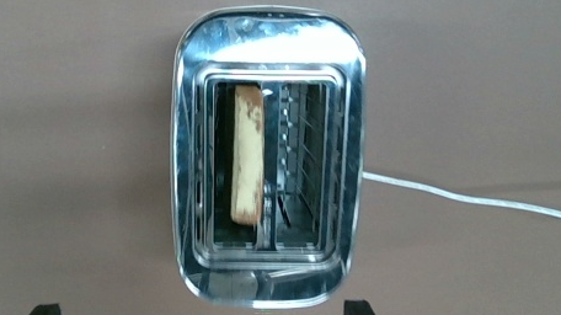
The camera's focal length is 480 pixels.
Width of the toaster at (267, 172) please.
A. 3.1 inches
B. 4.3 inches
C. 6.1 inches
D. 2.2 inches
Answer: C.
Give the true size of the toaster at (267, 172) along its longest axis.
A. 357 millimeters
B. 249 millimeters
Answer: B.
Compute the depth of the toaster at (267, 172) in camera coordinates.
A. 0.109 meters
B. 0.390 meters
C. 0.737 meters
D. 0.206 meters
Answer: B.
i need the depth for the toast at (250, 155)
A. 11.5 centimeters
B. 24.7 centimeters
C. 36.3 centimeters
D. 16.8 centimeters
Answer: C.
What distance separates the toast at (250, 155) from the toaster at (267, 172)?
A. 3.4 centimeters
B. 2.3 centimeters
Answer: A.
